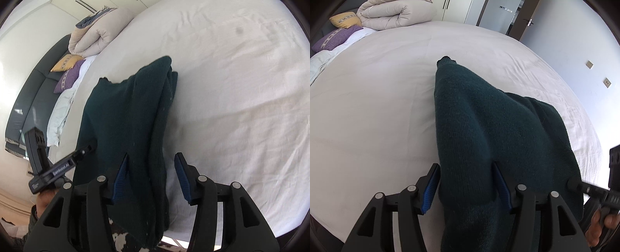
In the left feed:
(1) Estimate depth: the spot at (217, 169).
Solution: 11.6cm
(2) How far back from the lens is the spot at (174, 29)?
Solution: 31.9cm
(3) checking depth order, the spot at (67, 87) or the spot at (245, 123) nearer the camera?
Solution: The spot at (245, 123)
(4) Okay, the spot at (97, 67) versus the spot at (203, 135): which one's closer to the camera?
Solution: The spot at (203, 135)
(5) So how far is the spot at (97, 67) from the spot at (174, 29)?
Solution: 64.7cm
